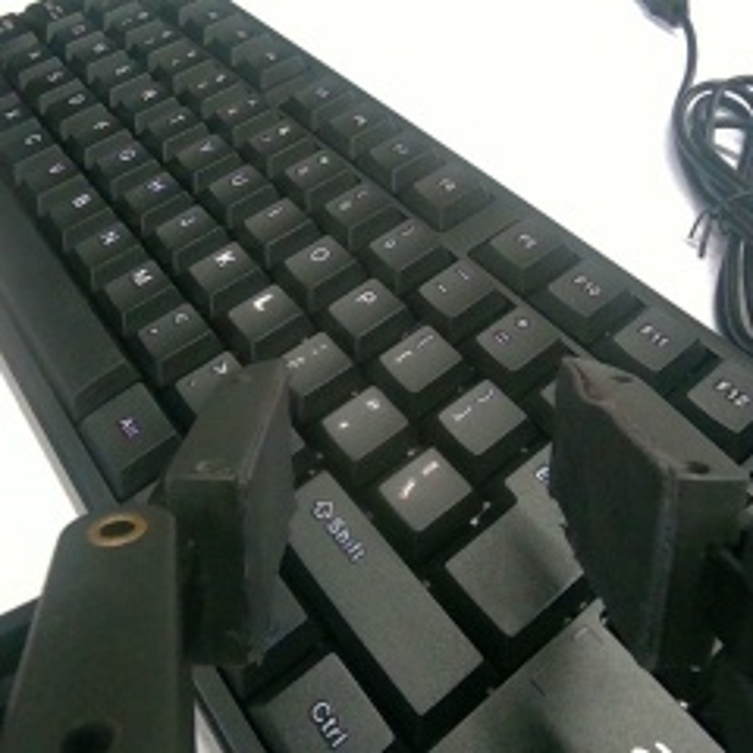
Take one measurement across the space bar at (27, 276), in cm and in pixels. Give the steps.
True size ≈ 1.6 cm
Opposite edges: (1, 295), (55, 258)
Size in pixels = √((55 - 1)² + (295 - 258)²) = 65 px
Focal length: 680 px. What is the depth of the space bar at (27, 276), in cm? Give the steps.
Distance from the camera = focal length · true size / size in pixels = 680 · 1.6 / 65 = 16.7 cm
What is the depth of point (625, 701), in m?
0.109
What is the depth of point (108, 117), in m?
0.208
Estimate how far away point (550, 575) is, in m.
0.118
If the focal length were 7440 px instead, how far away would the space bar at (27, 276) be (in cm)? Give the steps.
Distance from the camera = focal length · true size / size in pixels = 7440 · 1.6 / 65 = 183.1 cm
